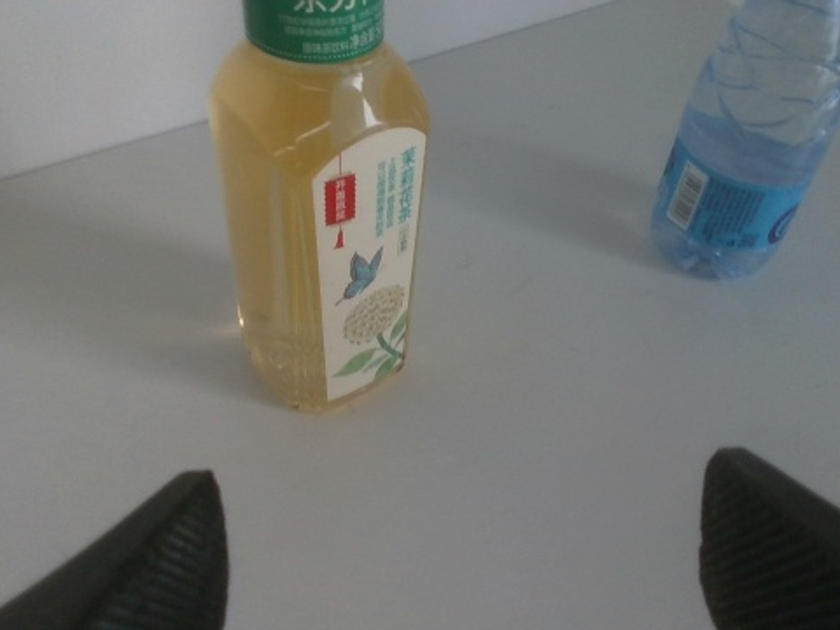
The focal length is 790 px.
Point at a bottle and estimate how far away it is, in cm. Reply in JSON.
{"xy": [317, 102], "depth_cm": 22.2}
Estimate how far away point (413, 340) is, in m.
0.351
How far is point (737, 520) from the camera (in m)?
0.105
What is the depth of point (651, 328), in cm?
37.0
